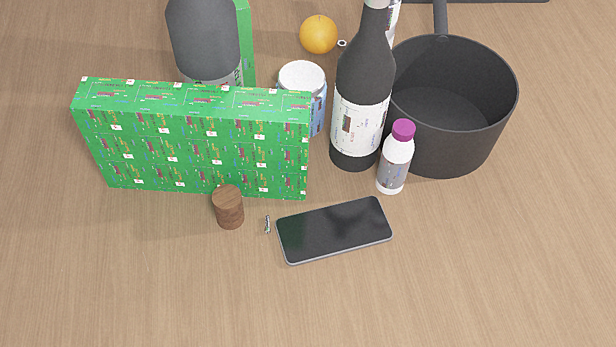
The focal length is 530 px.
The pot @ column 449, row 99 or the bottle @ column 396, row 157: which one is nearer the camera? I'd say the bottle.
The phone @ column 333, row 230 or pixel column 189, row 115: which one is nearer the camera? I'd say pixel column 189, row 115.
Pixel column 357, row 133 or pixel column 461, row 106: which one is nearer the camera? I'd say pixel column 357, row 133.
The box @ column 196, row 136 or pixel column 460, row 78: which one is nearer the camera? I'd say the box @ column 196, row 136.
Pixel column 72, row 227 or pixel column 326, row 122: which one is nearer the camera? I'd say pixel column 72, row 227.
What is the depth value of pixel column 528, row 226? 76.5 cm from the camera.
